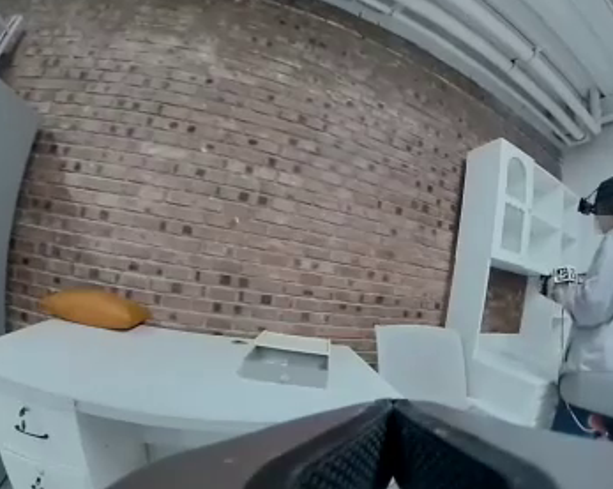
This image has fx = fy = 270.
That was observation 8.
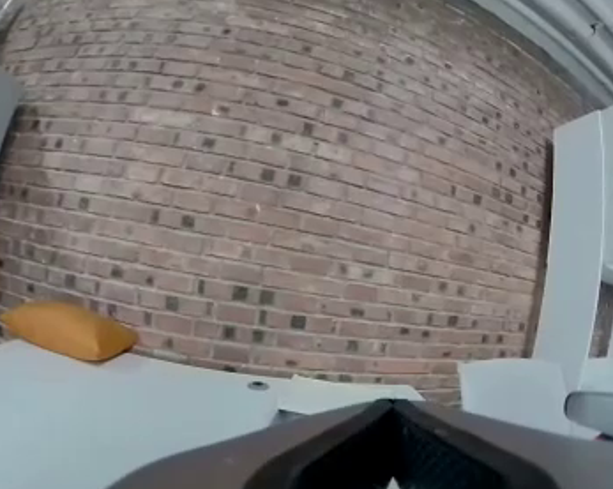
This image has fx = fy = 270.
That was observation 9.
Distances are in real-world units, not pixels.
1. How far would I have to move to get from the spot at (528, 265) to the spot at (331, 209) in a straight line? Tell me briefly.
Roughly 86.0 cm in a straight line.
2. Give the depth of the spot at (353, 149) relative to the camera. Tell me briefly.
Approximately 82.9 cm.
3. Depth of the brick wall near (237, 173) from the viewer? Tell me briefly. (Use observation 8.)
Roughly 115.5 cm from the viewpoint.
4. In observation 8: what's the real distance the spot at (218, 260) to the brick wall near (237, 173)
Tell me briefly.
My estimate is 36.8 cm.
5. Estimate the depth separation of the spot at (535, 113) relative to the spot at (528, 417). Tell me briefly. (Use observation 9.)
Around 41.8 cm, I think.
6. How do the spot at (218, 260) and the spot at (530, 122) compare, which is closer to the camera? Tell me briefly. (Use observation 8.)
The spot at (218, 260), it seems.
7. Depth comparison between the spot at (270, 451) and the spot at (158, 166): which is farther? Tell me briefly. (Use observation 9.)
The spot at (158, 166) lies farther out.
